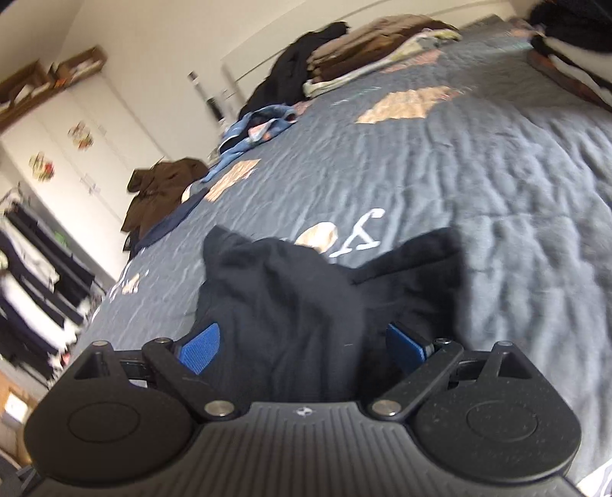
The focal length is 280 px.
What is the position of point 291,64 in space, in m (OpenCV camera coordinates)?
(-0.047, -0.865, 1.063)

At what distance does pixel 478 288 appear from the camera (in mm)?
177

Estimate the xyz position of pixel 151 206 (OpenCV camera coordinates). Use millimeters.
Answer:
(-660, -226, 1115)

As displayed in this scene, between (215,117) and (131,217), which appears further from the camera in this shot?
(215,117)

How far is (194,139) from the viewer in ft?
6.398

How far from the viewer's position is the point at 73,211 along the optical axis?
1.614 m

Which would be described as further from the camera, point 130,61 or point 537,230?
point 130,61

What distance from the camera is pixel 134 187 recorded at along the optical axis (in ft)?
3.983

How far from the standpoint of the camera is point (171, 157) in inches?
83.67

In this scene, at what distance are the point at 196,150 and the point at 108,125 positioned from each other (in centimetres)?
98.5

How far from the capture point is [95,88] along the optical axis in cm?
168.4

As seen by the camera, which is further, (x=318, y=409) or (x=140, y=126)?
(x=140, y=126)

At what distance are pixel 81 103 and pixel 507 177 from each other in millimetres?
2887

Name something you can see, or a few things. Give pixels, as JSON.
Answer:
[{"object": "blue crumpled garment", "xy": [260, 122]}]

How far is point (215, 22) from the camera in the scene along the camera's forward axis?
4.153 ft

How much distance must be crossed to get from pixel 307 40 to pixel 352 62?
275 millimetres

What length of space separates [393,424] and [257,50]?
5.929ft

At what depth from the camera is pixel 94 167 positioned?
1.803m
